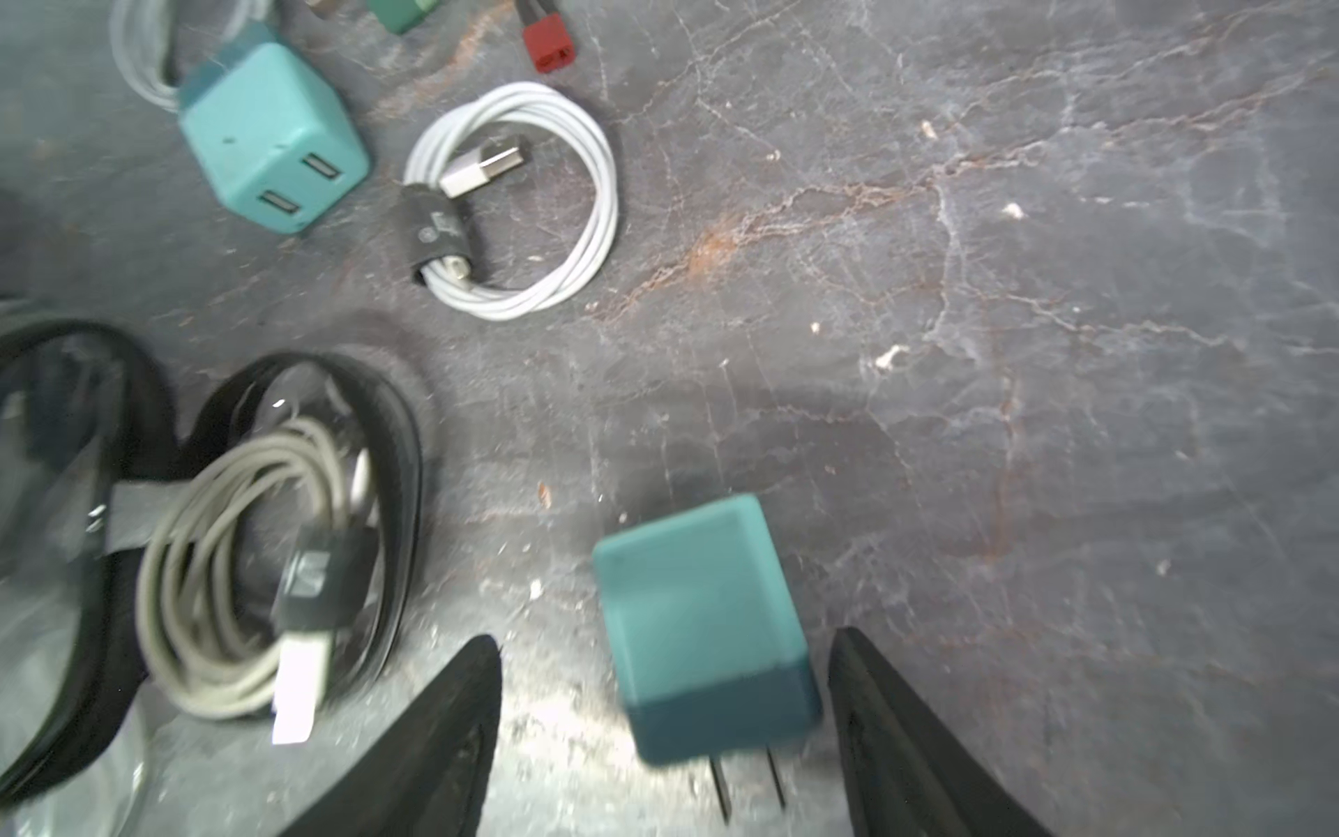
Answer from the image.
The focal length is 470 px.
If this image were a map with north pointing down, which of the teal adapter or the white coil would lie further north? the teal adapter
Suppose a haze effect is added that grows stronger toward the top of the picture; which of the white coil or the teal adapter looks hazier? the white coil
